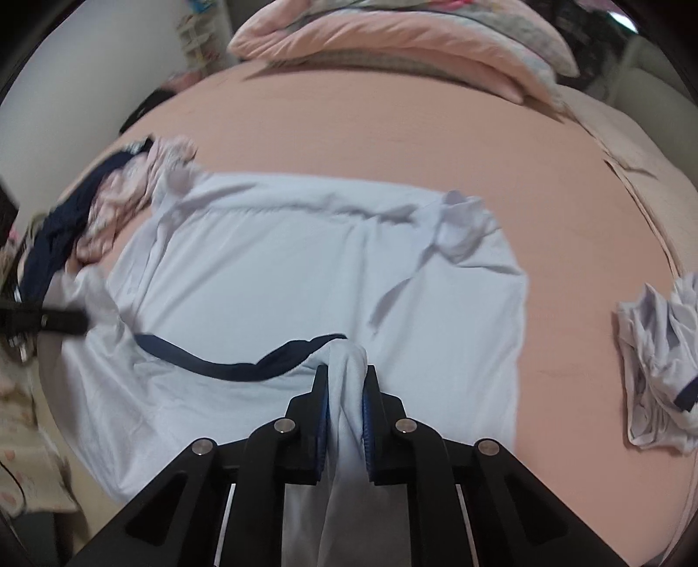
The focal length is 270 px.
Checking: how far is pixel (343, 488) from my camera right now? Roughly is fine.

Its depth is about 0.09 m.

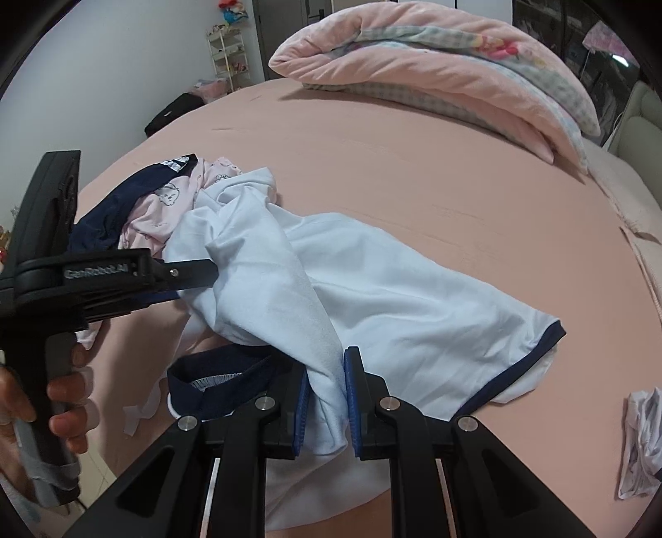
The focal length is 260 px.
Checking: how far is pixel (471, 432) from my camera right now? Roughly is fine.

Its depth is about 0.06 m.

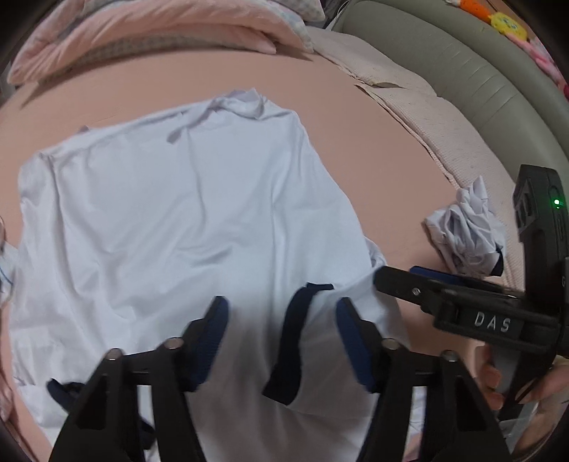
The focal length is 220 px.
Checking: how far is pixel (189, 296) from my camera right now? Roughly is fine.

Its depth is about 0.14 m.

